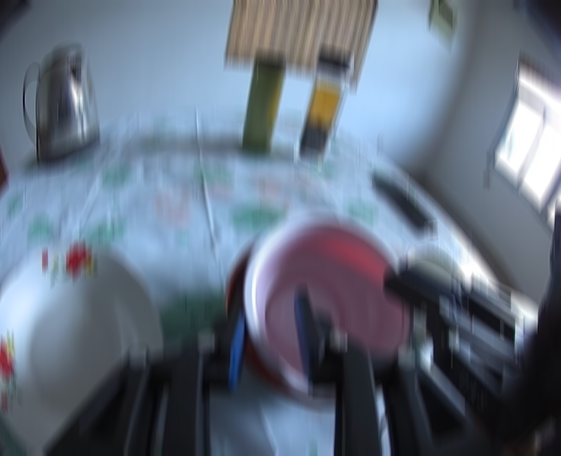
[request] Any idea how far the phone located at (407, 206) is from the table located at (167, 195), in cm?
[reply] around 39.8 cm
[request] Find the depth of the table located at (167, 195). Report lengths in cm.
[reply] around 26.4 cm
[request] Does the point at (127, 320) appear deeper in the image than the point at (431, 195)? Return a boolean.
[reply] false
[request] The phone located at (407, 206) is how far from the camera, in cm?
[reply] around 37.4 cm
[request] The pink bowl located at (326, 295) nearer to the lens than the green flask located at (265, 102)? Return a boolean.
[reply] true
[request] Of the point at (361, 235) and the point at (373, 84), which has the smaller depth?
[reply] the point at (361, 235)
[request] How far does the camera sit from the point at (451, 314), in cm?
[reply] around 9.2 cm
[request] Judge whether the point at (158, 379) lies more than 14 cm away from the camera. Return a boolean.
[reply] false
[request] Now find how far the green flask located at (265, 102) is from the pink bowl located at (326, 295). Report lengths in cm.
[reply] around 34.0 cm
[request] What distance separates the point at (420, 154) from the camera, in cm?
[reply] around 252.7 cm
